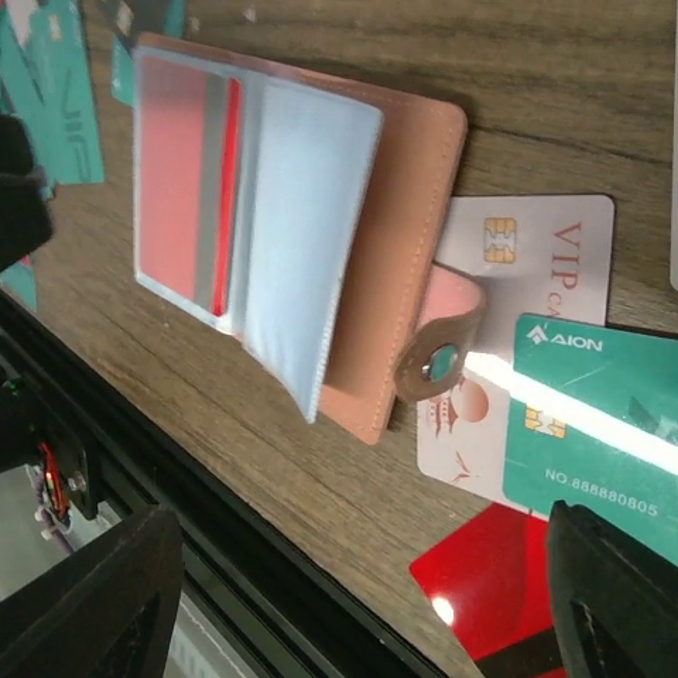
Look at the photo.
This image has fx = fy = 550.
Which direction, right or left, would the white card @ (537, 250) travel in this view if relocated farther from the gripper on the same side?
Right.
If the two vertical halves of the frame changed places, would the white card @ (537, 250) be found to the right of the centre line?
No.
